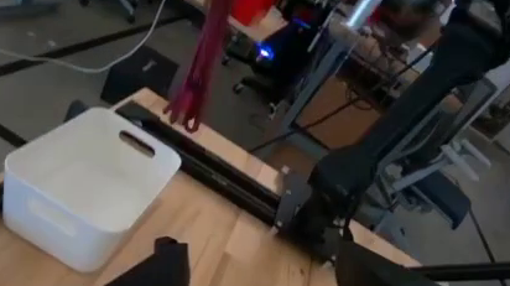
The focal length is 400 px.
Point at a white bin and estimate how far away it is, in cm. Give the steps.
Location: (84, 181)
Edge pixels: (31, 142), (134, 223)
Size in pixels = sqrt((134 - 31)^2 + (223 - 142)^2) = 131 px
Real size: about 16.0 cm
Distance from the camera = focal length * real size / size in pixels = 400 * 16.0 / 131 = 48.9 cm
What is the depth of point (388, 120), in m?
0.582
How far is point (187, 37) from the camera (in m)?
3.799
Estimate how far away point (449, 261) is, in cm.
301.6
